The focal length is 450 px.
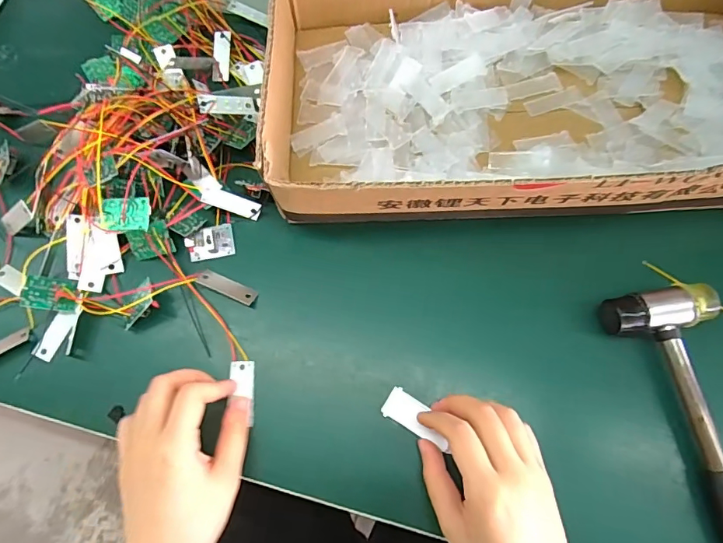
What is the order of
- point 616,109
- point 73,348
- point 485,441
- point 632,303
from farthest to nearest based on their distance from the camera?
1. point 616,109
2. point 73,348
3. point 632,303
4. point 485,441

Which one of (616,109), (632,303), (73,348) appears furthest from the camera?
(616,109)

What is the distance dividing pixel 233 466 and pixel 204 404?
0.145ft

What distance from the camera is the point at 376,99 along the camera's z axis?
14.96 inches

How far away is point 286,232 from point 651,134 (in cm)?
30.9

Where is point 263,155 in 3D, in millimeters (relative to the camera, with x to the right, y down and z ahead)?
(-65, -77, 300)

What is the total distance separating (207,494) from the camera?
275 millimetres

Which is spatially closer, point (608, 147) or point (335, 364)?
point (335, 364)

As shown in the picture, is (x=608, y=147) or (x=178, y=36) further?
(x=178, y=36)

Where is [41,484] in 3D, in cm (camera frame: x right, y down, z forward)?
(-72.0, 47.8, 101.7)

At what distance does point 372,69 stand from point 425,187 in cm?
15.7

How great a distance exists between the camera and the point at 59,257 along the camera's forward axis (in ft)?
1.184

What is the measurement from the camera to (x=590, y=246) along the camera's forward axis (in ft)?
1.170

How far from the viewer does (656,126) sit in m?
0.369

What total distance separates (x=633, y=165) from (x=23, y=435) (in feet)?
4.164

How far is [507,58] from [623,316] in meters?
0.239

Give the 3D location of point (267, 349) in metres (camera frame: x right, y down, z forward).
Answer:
(-0.071, 0.059, 0.339)

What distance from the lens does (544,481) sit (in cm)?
27.8

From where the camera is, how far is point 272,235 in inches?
14.49

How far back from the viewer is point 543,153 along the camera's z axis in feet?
1.182

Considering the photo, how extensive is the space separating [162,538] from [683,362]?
1.144 feet

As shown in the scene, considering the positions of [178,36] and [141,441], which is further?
[178,36]

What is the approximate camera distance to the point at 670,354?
0.313 metres
